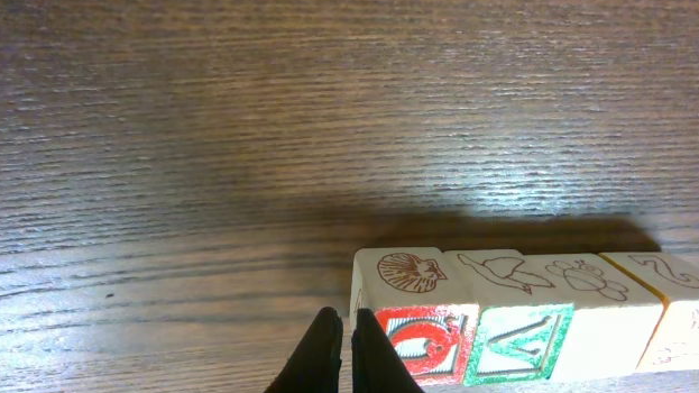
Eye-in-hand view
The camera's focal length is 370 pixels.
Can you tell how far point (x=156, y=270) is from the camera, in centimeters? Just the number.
11.4
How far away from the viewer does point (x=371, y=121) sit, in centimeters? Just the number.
10.7
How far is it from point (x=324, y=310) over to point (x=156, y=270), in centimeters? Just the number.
6.0
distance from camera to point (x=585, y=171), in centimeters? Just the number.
12.5
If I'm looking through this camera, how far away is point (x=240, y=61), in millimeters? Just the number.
96
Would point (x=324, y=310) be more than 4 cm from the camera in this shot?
yes
